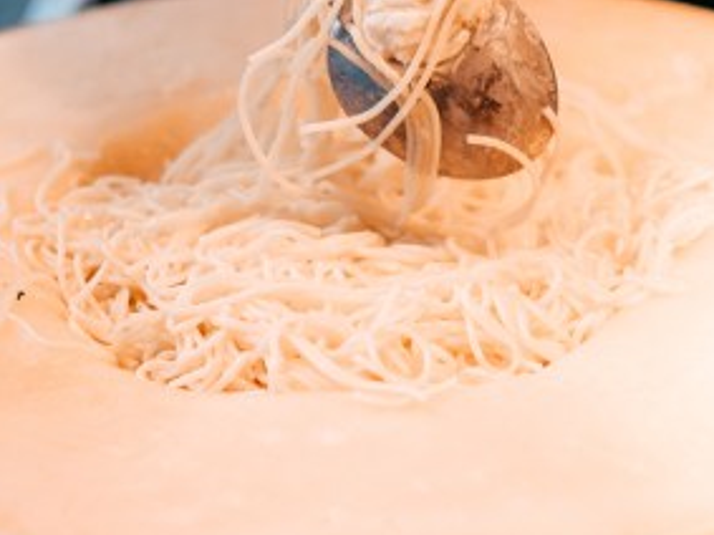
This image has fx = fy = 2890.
1. I want to know how far the spaghetti pasta located at (357,215) is from the metal spoon located at (457,87).
58 mm
2. What's the z-distance of the metal spoon from the camera?
916 mm
